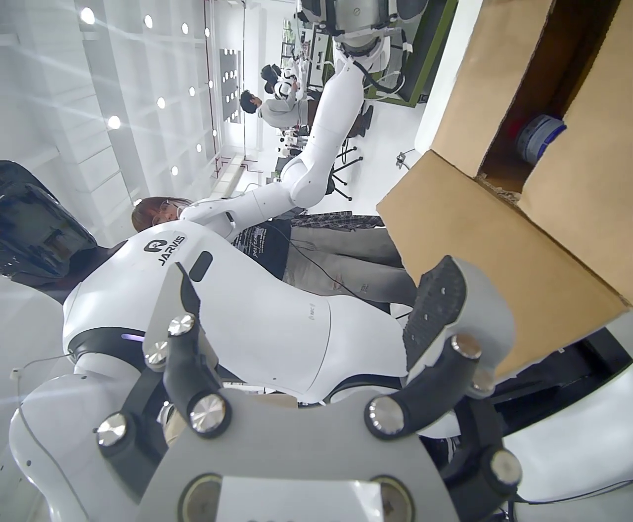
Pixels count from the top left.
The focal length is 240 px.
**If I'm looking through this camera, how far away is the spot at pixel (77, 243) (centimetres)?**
About 42.2cm from the camera.

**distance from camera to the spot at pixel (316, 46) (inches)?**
It's about 59.4in away.

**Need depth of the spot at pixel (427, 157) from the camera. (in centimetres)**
Approximately 34.9cm.

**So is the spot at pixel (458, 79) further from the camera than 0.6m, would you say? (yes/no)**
no

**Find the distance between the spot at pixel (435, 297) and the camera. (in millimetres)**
The spot at pixel (435, 297) sits about 88mm away.

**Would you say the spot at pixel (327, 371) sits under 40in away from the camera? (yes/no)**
yes

